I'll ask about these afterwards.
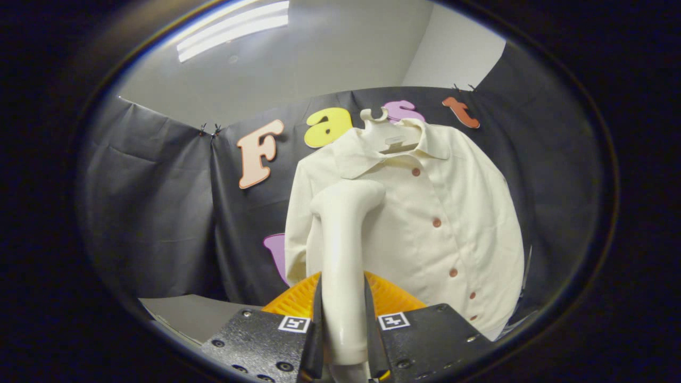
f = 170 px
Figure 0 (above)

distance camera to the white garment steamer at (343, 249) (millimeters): 128
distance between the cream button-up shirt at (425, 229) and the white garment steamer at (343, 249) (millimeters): 159
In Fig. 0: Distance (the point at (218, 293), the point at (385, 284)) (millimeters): 750
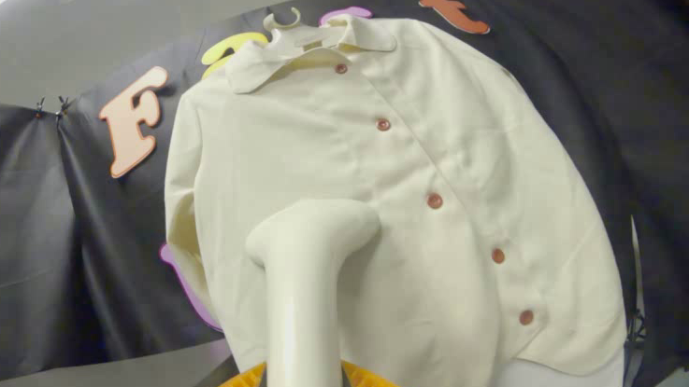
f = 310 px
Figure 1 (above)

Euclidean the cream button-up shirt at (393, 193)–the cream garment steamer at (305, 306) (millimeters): 168
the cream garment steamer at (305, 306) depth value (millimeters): 125
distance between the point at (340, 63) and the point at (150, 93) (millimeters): 683
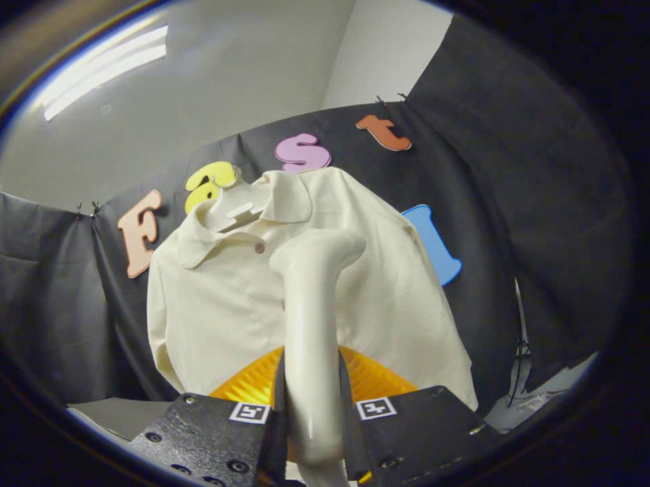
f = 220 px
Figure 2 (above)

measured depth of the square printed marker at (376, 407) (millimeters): 59
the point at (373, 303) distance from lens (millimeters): 270
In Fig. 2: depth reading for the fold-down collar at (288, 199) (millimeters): 335
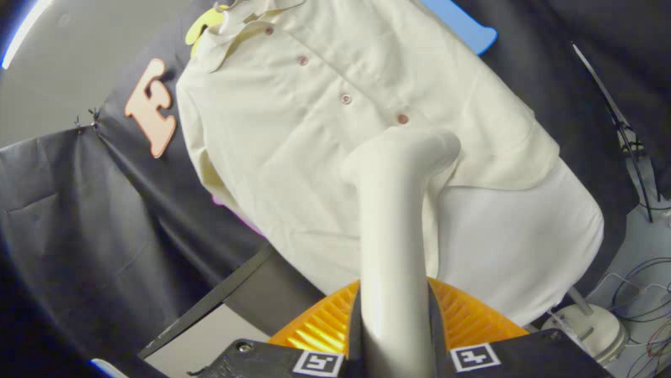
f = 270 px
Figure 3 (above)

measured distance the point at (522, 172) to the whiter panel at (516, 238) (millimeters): 101
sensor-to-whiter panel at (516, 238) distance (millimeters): 296
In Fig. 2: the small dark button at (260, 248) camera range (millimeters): 294
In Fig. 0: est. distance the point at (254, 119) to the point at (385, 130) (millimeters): 839
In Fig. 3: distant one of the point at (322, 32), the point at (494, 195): point at (322, 32)
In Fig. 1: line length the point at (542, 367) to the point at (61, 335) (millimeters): 855
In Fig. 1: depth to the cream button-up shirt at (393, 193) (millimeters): 271
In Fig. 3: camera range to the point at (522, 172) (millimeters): 287
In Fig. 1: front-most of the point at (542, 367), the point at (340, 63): point at (542, 367)
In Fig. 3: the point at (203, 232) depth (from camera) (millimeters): 830
